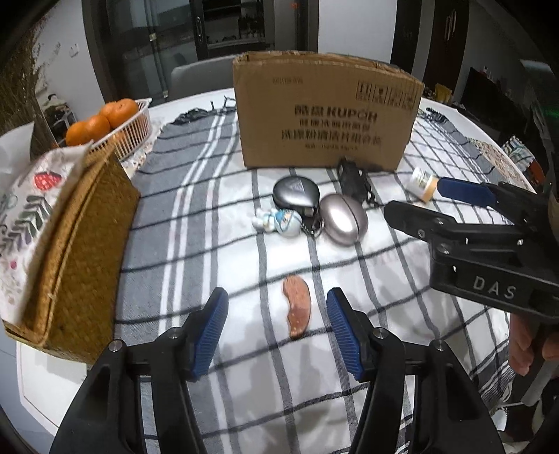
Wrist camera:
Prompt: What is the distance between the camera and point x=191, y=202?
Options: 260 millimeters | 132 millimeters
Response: 260 millimeters

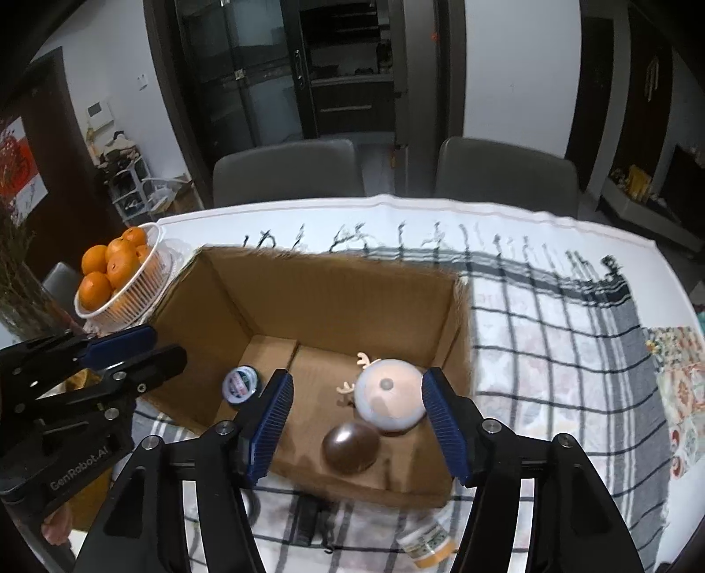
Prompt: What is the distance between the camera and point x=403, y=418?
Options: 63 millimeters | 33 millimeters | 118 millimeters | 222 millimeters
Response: 222 millimeters

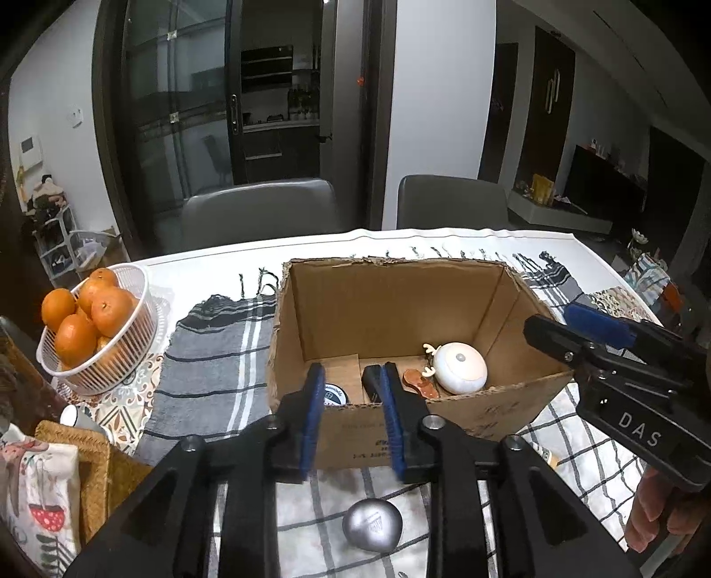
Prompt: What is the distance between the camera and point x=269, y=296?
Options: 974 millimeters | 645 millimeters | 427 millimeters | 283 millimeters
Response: 427 millimeters

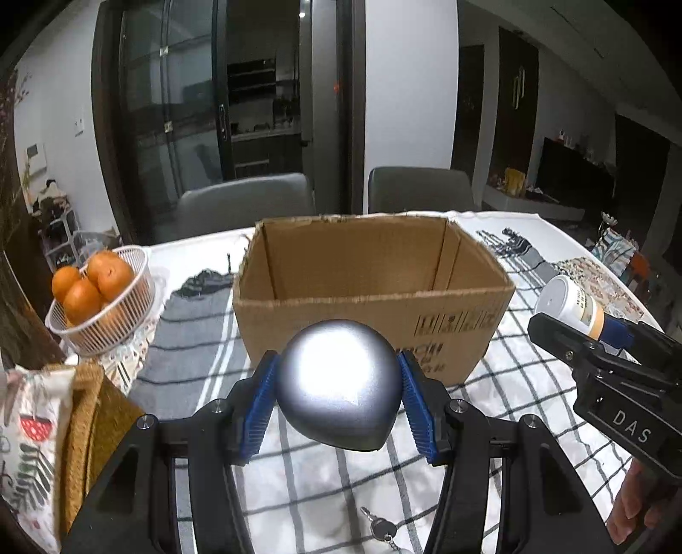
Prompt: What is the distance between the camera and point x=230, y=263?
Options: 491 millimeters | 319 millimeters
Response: 491 millimeters

